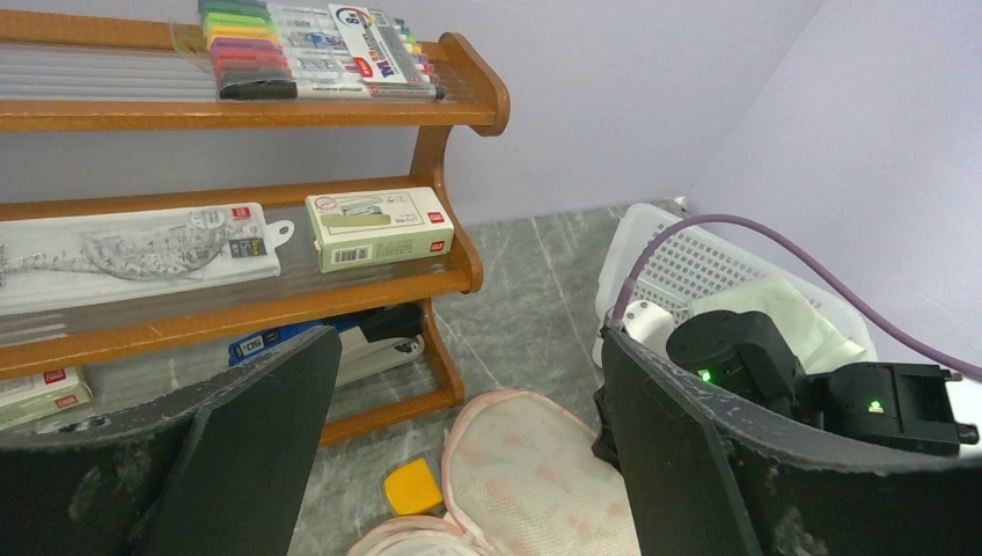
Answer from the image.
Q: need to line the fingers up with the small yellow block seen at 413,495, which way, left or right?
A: left
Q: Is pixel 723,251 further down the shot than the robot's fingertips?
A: No.
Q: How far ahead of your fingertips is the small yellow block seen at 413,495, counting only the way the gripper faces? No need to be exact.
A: It's 2 in.
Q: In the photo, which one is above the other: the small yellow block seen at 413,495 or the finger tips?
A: In the photo, the finger tips are above the small yellow block seen at 413,495.
